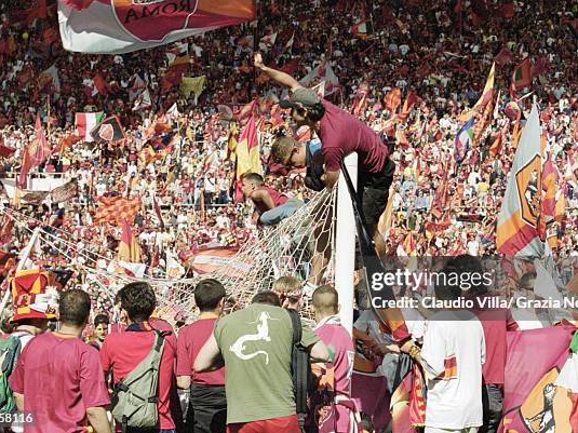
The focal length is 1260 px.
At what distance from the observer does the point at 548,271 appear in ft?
27.2

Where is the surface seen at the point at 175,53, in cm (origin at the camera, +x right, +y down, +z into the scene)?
(-252, -362, 2799)

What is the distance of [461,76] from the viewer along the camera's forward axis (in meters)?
27.4

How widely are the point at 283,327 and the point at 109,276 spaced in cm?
339

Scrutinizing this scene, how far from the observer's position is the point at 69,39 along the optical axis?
21969 millimetres

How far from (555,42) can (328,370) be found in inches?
894

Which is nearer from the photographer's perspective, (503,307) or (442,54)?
(503,307)

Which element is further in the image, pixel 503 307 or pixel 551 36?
pixel 551 36

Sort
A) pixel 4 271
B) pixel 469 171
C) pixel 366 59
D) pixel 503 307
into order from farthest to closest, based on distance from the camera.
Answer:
pixel 366 59, pixel 469 171, pixel 4 271, pixel 503 307

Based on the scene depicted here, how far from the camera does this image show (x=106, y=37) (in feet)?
68.6

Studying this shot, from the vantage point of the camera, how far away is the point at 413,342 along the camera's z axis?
23.5 ft

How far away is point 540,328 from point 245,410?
237 centimetres

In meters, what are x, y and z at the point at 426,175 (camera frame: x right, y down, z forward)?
(2.35, -0.70, 21.56)

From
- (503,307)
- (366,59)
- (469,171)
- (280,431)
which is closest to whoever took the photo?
(280,431)

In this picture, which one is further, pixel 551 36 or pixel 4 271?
pixel 551 36

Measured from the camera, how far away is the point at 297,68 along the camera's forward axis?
90.2 feet

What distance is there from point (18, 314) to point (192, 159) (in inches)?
645

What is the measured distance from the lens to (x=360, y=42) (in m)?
28.4

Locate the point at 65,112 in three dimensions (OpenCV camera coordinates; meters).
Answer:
(-4.69, -2.18, 26.49)

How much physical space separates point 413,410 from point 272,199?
8.38ft

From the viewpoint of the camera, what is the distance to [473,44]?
28389mm

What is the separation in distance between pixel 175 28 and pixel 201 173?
2.67 meters

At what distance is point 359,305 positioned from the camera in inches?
317
